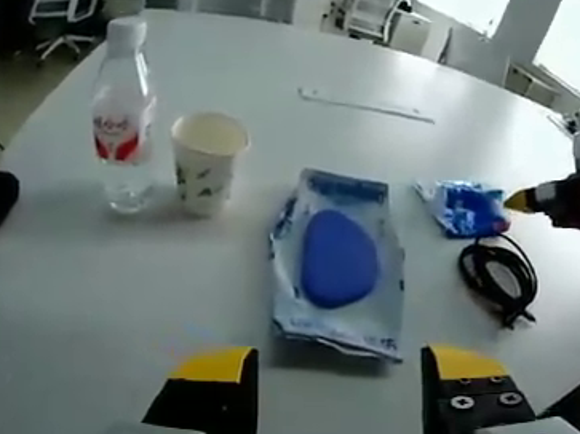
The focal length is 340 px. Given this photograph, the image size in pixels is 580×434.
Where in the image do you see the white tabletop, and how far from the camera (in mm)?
(61,319), 210 mm

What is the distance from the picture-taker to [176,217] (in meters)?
0.313

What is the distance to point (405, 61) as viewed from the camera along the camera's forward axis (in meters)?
1.010

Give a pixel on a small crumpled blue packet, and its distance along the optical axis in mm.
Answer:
[465,208], 412 mm

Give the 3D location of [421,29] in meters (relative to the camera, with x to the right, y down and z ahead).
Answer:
(1.364, -2.052, 3.065)

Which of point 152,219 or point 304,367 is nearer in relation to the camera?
point 304,367

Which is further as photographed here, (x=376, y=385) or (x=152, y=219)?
(x=152, y=219)

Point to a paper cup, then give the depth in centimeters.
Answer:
(208, 158), 26.8 centimeters

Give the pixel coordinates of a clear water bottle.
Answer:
[122, 125]

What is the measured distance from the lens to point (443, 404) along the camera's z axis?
0.235 feet

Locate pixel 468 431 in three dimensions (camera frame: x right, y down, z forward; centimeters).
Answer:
(3.9, 5.1, 5.9)

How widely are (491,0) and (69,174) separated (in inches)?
157.46

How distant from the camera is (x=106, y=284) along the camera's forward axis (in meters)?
0.244

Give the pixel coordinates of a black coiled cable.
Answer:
(499,273)

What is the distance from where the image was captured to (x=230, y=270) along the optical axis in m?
0.285

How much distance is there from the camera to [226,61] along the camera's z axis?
0.631 m

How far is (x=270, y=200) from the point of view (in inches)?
14.16

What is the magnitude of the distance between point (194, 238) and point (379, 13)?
350.6 centimetres

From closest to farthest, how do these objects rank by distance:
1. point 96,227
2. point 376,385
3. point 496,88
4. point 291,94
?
point 376,385
point 96,227
point 291,94
point 496,88

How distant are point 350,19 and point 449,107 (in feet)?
9.186

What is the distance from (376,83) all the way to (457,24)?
137.40 inches

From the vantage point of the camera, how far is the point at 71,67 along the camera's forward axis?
2040mm
